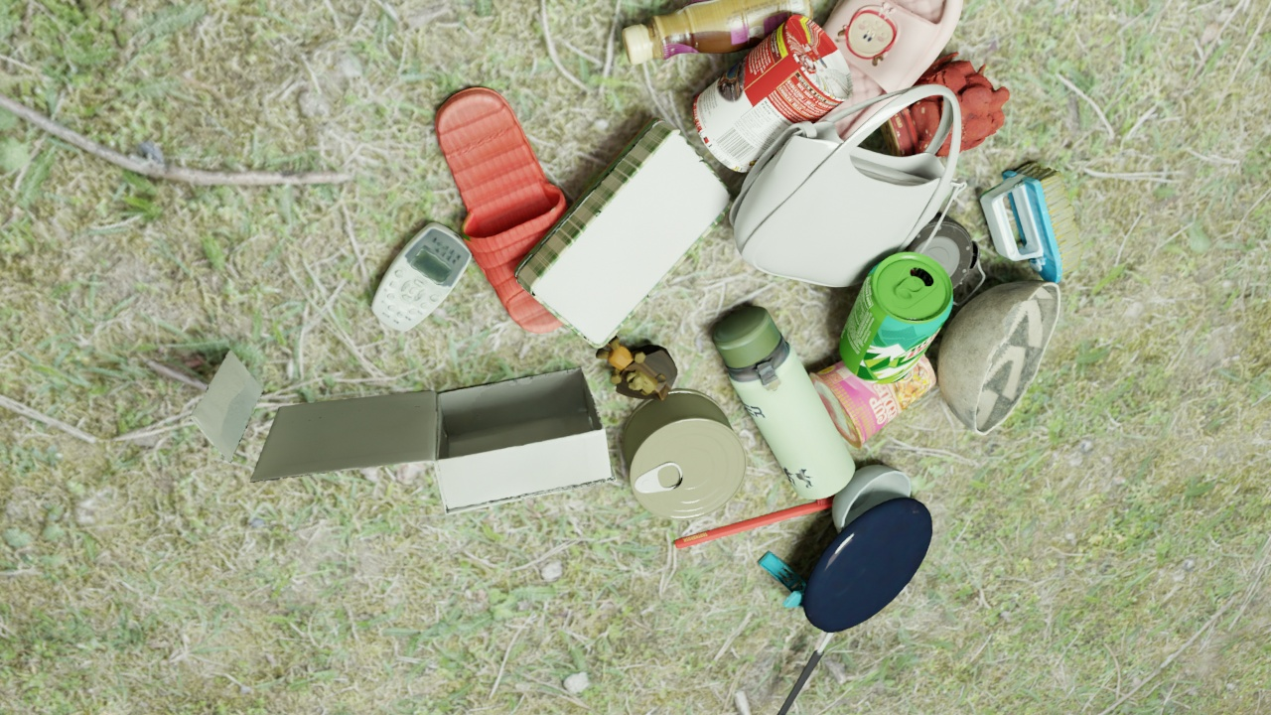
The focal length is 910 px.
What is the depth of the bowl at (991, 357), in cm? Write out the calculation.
Edges: (1035, 280), (974, 431)
True span ≈ 17.6 cm
Span in the image = √((1035 - 974)² + (431 - 280)²) = 163 px
Depth = focal length · true span / span in the image = 910 · 17.6 / 163 = 98.3 cm
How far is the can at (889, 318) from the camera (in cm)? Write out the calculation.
Edges: (932, 258), (856, 375)
True span ≈ 13.8 cm
Span in the image = √((932 - 856)² + (375 - 258)²) = 140 px
Depth = focal length · true span / span in the image = 910 · 13.8 / 140 = 89.7 cm
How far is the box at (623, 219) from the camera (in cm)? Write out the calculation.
Edges: (698, 154), (552, 314)
True span ≈ 20.5 cm
Span in the image = √((698 - 552)² + (314 - 154)²) = 217 px
Depth = focal length · true span / span in the image = 910 · 20.5 / 217 = 86.0 cm
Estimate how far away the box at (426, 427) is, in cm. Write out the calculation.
Edges: (199, 427), (607, 446)
True span ≈ 39.7 cm
Span in the image = √((607 - 199)² + (446 - 427)²) = 408 px
Depth = focal length · true span / span in the image = 910 · 39.7 / 408 = 88.5 cm
